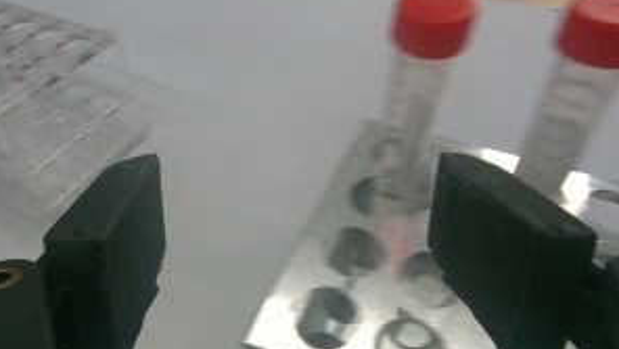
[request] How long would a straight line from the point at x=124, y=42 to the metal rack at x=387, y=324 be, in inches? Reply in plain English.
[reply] A straight line from the point at x=124, y=42 to the metal rack at x=387, y=324 would be 13.0 inches long.
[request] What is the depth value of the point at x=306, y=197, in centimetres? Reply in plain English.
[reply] Seen from the camera, the point at x=306, y=197 lies at a depth of 25.0 centimetres.
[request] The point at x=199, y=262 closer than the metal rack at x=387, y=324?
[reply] nope
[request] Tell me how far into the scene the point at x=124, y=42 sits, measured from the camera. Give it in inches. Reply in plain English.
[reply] The point at x=124, y=42 appears at a camera distance of 14.3 inches.
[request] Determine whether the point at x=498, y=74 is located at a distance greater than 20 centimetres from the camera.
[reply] yep
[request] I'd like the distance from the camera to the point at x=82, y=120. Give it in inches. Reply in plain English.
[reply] The distance between the lens and the point at x=82, y=120 is 9.8 inches.
